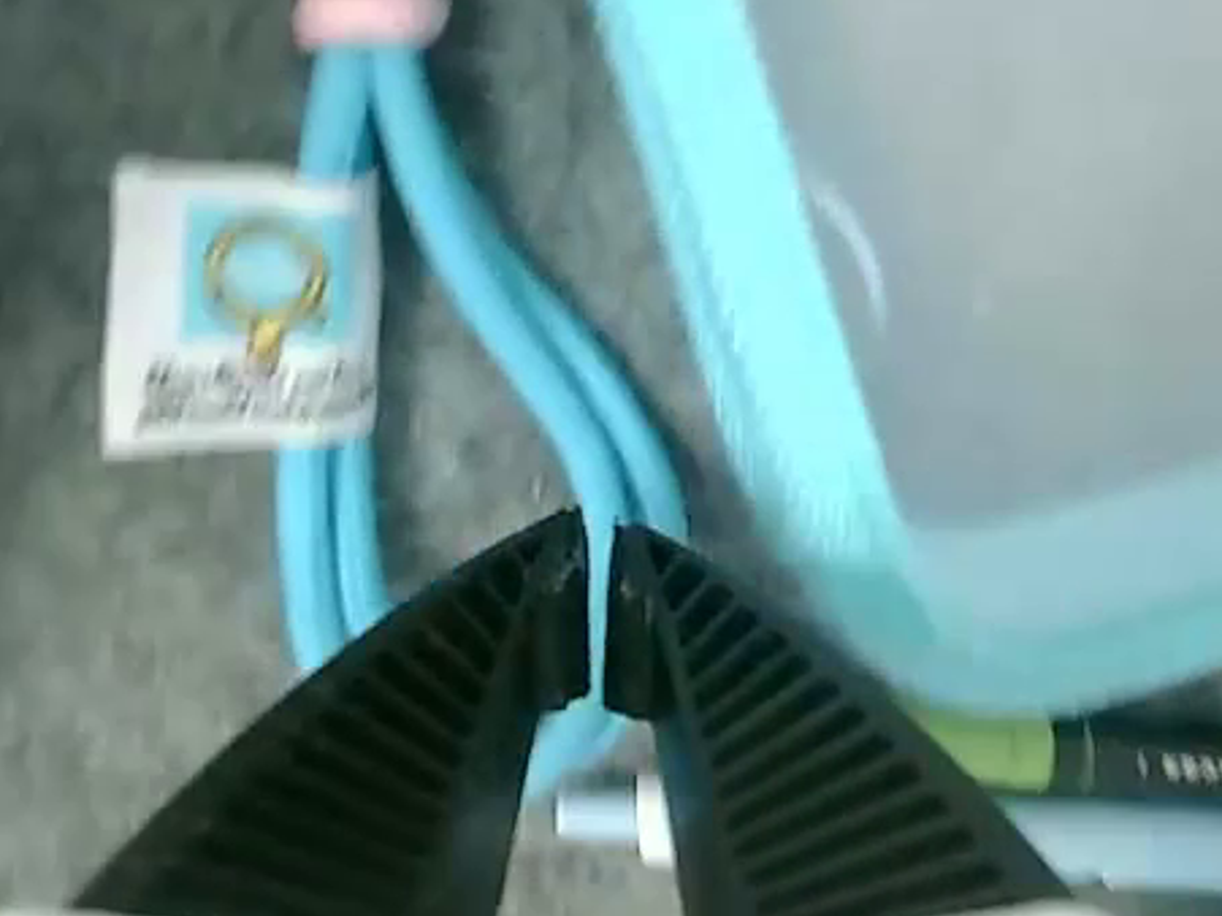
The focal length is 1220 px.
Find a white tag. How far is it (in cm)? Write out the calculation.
Pixel: (245, 266)
Edges: (235, 449), (250, 165)
Apparent size = √((250 − 235)² + (449 − 165)²) = 284 px
Real size ≈ 3.3 cm
Distance from the camera = focal length × real size ÷ apparent size = 1220 × 3.3 ÷ 284 = 14.2 cm
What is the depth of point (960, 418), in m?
0.15
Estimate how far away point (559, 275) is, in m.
0.14
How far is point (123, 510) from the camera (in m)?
0.15
